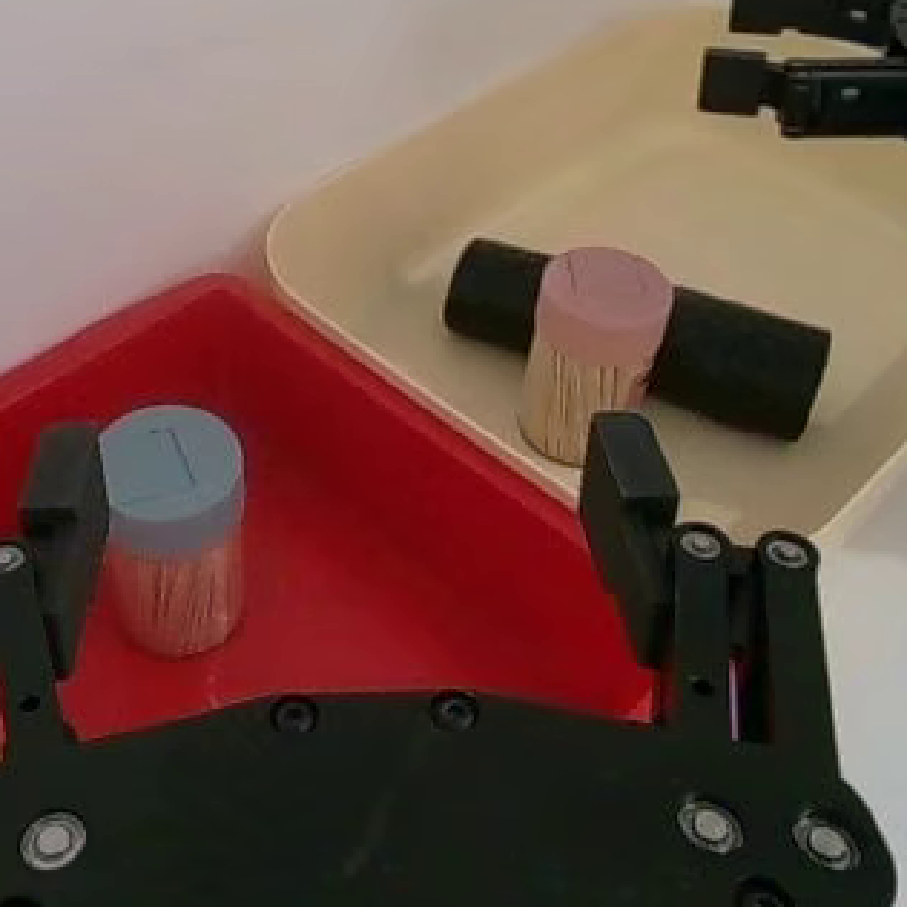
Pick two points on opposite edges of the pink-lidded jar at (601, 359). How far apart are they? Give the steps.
True size ≈ 5.1 cm
Edges: (530, 342), (650, 372)
Apparent size = √((650 − 530)² + (372 − 342)²) = 124 px
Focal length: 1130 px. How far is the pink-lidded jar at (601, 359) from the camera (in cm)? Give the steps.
Distance = focal length × true size / apparent size = 1130 × 5.1 / 124 = 46.5 cm
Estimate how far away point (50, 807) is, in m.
0.108
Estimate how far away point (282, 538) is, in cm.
44.1
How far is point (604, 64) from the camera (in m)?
0.625
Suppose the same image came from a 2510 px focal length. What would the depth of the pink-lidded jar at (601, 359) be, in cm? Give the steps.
Distance = focal length × true size / apparent size = 2510 × 5.1 / 124 = 103.2 cm
